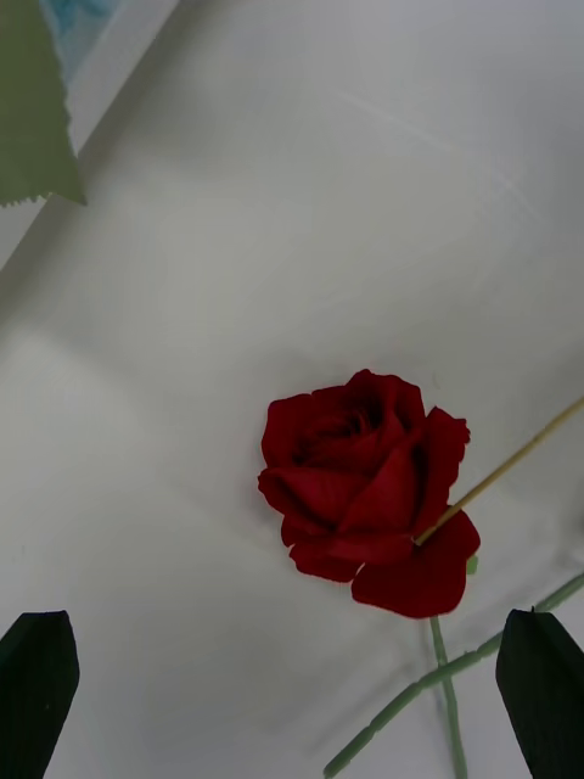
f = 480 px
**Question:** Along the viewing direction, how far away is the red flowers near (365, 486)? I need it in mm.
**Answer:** I'd say 155 millimetres.

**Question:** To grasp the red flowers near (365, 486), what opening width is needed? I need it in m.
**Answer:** Maybe 0.066 metres.

